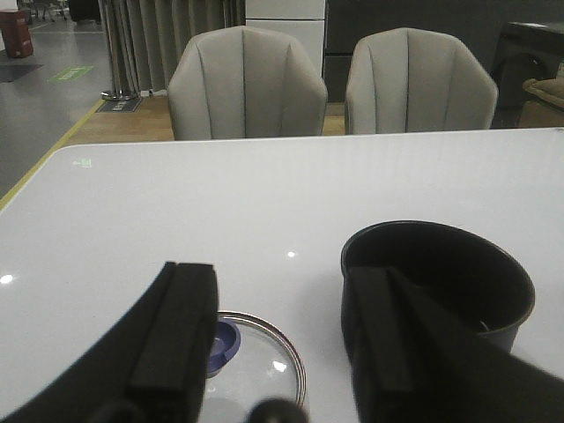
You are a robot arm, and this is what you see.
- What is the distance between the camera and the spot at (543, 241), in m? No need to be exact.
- ~0.61 metres
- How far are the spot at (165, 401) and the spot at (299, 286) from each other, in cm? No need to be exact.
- ~44 centimetres
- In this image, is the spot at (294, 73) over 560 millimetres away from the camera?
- yes
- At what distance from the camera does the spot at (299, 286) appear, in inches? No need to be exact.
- ~20 inches
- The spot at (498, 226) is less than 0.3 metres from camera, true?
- no
